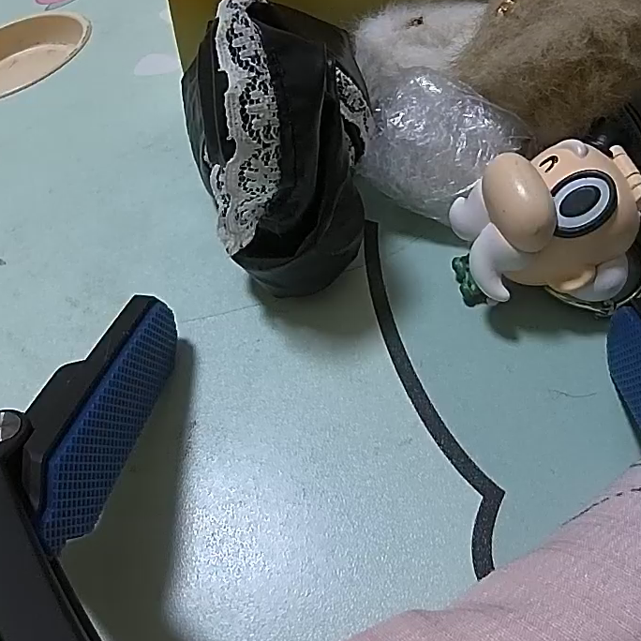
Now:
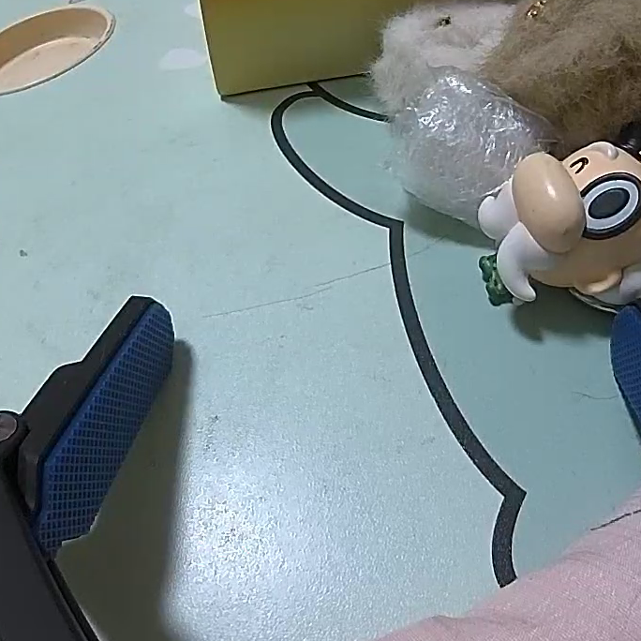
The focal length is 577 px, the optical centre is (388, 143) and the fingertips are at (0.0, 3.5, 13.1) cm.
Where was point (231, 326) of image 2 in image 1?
[207, 331]
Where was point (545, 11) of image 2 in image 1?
[516, 7]
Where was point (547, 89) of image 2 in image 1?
[517, 83]
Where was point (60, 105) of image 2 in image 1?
[37, 112]
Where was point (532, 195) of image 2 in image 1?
[502, 195]
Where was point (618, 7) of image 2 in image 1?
[586, 0]
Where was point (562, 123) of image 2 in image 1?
[533, 118]
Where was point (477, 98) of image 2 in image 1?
[447, 97]
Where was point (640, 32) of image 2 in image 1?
[609, 23]
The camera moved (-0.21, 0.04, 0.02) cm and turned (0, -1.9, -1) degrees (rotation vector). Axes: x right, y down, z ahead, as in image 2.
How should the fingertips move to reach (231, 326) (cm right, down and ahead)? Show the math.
Match in image 1: (207, 331)
Lens distortion: too large to triangulate
Depth by eye ~ 12.3 cm
Right of the camera ~ -3.6 cm
Down from the camera ~ 4.2 cm
Offset = (right, down, depth) - fingertips = (-3.6, 4.2, 12.3) - (0.0, 3.5, 13.1) = (-3.6, 0.7, -0.8) cm
Between the fingers? maybe
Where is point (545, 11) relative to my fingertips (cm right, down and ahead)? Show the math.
Match in image 1: (516, 7)
Lens distortion: small
Without the rotation = (516, 7) rotated by (0, 1.9, 1) degrees = (539, 8)
Disparity in x = 539 - 545 = -6 px, too small to triangulate
Depth by eye ~ 12.7 cm
Right of the camera ~ 3.6 cm
Down from the camera ~ -3.0 cm
Offset = (right, down, depth) - fingertips = (3.6, -3.0, 12.7) - (0.0, 3.5, 13.1) = (3.6, -6.5, -0.4) cm
Between the fingers? no
